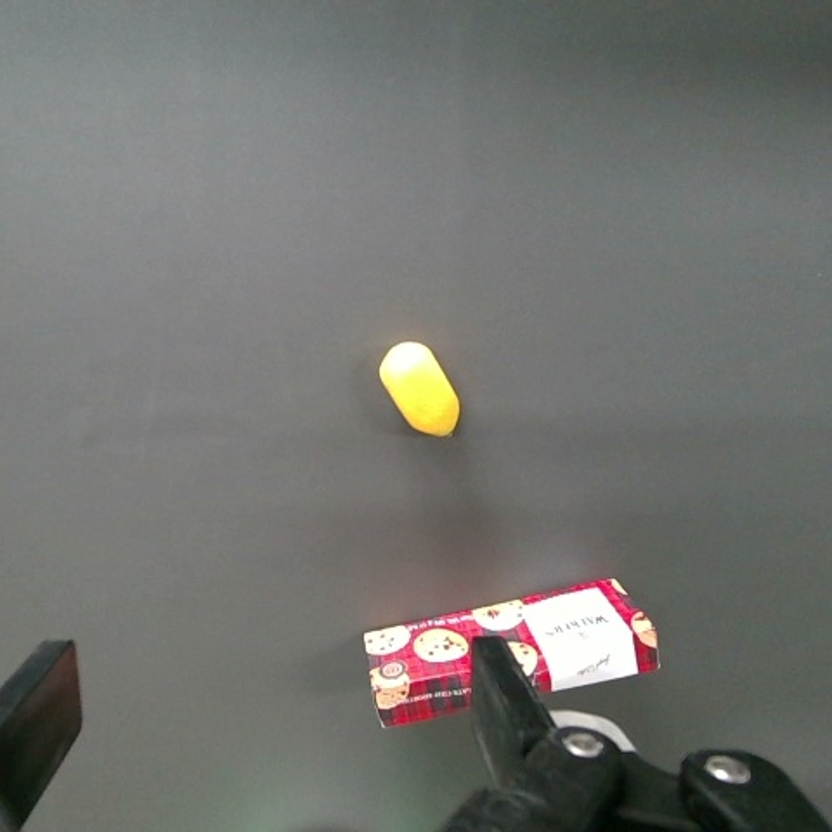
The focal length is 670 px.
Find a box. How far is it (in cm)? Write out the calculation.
Position in the image: (574, 637)
Edges: (369, 680), (648, 620)
Span in pixels = √((648 − 369)² + (680 − 620)²) = 285 px
Actual span ≈ 25.2 cm
Distance = focal length × actual span / span in pixels = 670 × 25.2 / 285 = 59.2 cm
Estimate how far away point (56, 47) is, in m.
0.518
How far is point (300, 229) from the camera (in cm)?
55.0
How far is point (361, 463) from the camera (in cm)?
59.6
